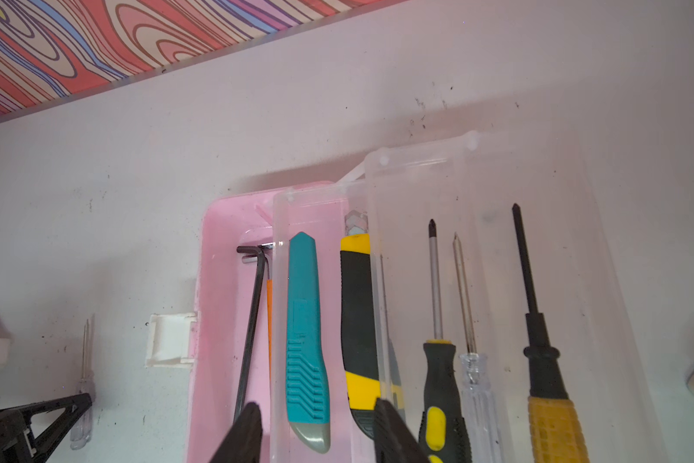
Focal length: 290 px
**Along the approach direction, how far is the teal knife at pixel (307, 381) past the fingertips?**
9.4 centimeters.

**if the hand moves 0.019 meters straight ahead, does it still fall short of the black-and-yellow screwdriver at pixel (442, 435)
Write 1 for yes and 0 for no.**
1

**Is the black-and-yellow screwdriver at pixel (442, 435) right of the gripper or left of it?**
Right.

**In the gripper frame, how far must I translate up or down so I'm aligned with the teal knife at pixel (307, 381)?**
9.5 centimeters down.

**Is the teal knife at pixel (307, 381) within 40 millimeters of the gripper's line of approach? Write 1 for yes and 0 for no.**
0

